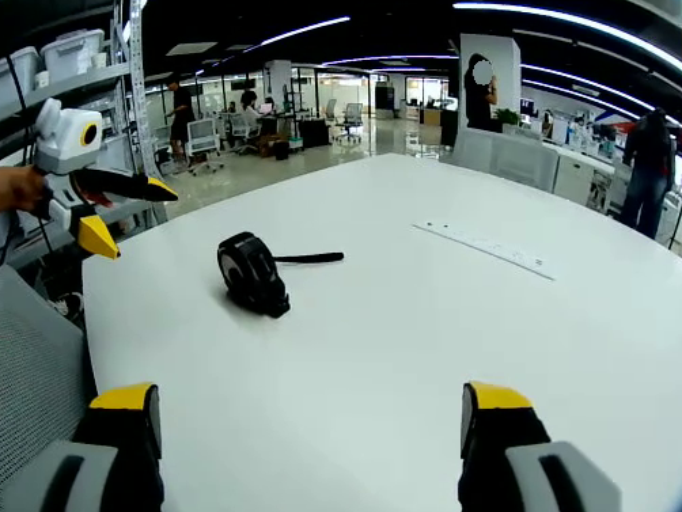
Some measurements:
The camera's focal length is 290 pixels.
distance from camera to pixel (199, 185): 3.3 m
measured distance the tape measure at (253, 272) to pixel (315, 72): 6.2 m
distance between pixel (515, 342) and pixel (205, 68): 6.7 m
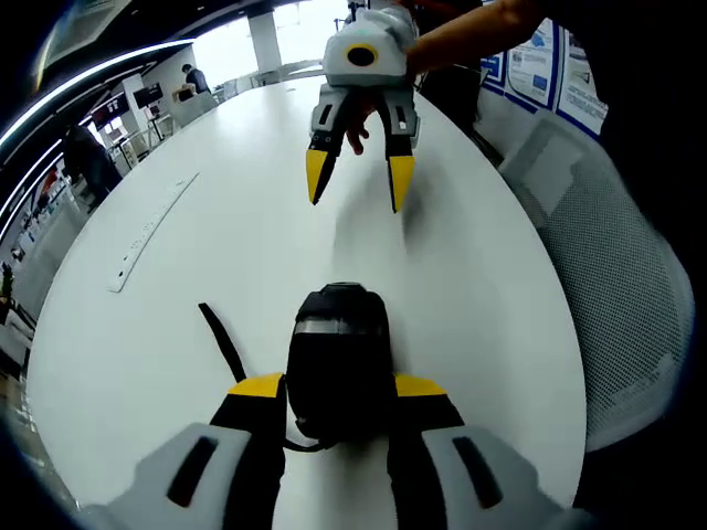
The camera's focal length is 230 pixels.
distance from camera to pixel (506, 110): 1.4 m
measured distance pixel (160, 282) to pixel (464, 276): 0.3 m
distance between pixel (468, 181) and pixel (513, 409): 0.3 m
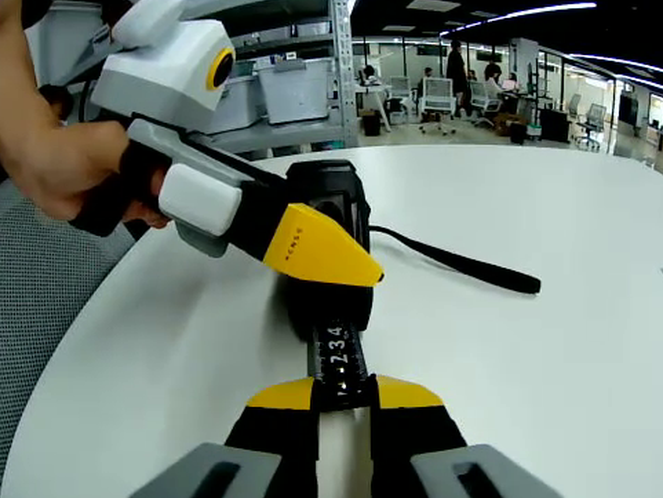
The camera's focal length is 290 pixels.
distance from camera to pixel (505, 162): 0.4 m
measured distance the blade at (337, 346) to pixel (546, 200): 0.3 m
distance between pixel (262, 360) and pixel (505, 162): 0.5 m
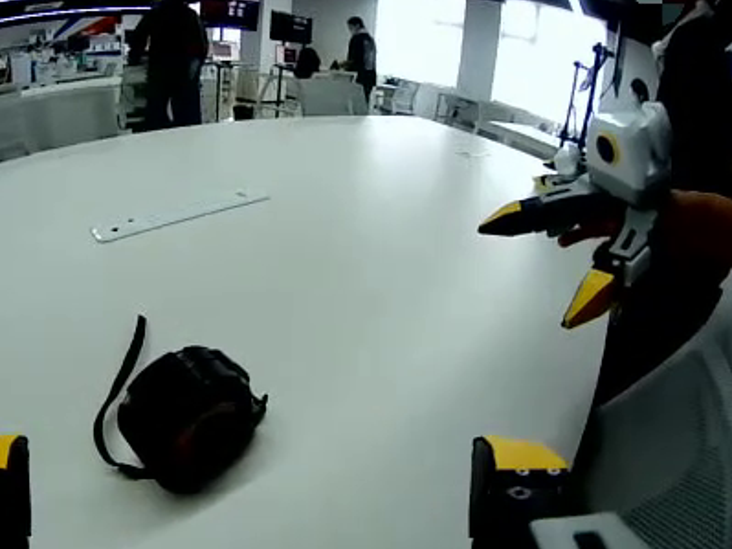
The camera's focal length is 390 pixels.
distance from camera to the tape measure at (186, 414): 0.2 m
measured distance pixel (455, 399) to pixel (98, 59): 5.4 m
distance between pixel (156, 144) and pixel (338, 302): 0.8 m
